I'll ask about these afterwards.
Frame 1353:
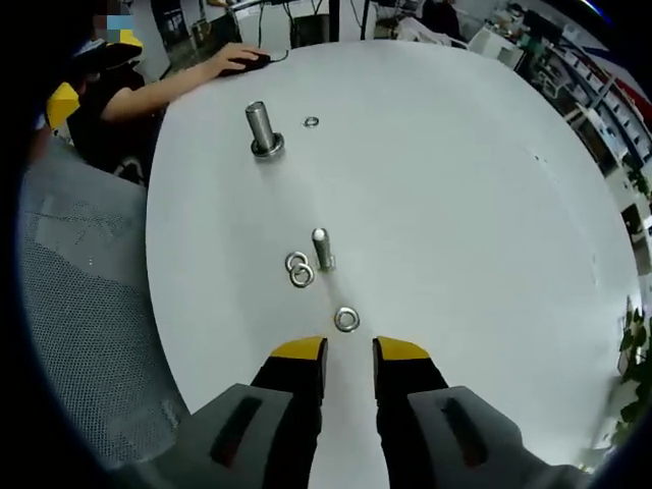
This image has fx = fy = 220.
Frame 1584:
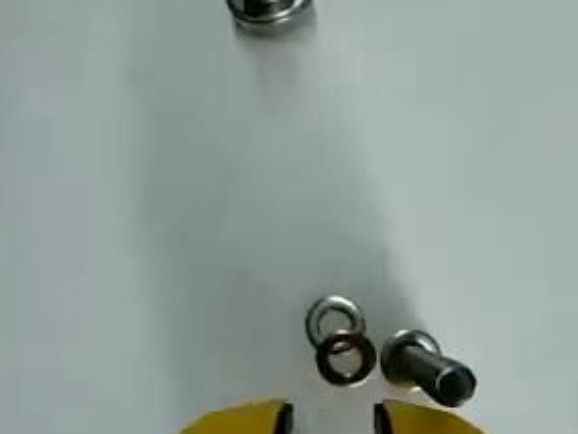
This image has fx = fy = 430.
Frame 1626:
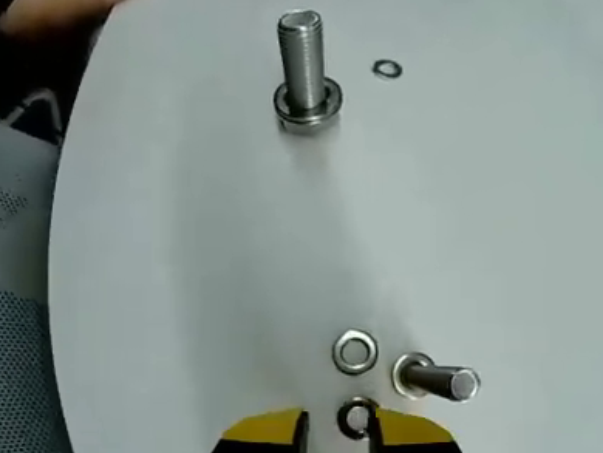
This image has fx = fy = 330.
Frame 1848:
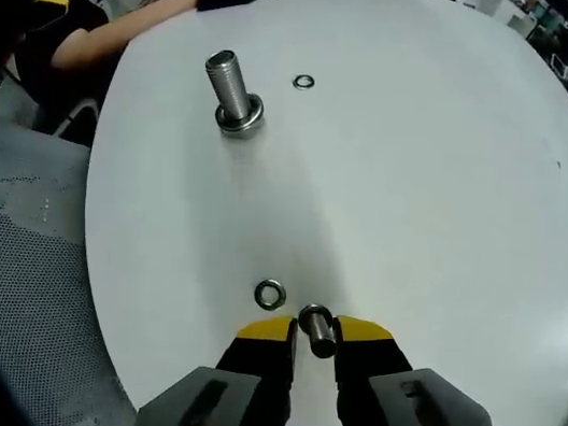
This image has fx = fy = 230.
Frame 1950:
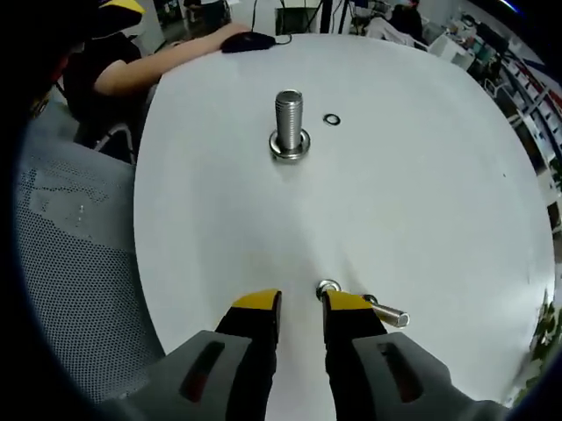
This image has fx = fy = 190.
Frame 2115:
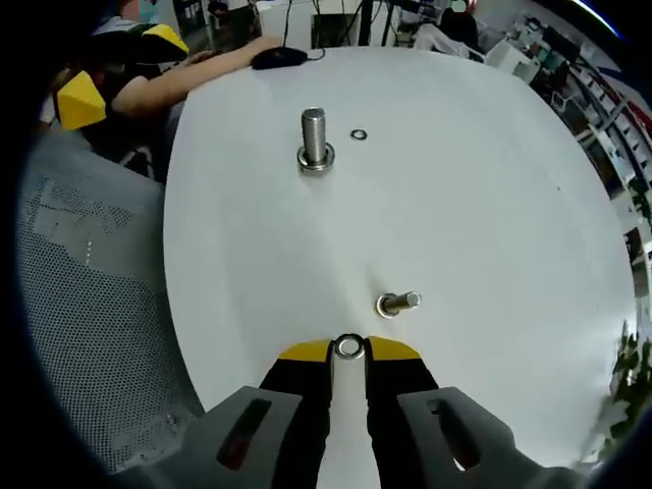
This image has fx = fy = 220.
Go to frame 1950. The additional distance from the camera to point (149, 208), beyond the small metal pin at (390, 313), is 7 cm.
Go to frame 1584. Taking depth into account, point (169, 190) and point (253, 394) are 8 cm apart.
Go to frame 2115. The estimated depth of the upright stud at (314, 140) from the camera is 17 cm.
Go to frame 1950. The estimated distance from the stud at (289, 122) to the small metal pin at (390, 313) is 14 cm.
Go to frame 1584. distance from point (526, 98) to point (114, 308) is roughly 18 cm
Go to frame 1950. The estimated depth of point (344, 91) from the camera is 21 cm.
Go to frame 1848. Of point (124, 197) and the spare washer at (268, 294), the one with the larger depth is point (124, 197).
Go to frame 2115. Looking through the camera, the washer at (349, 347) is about 12 cm away.
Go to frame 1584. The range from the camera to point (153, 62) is 17 cm.
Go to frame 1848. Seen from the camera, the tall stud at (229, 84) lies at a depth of 12 cm.
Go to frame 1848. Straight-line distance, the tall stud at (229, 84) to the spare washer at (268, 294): 13 cm.
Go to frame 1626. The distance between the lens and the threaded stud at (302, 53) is 13 cm.
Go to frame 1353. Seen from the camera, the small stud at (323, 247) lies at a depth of 12 cm.
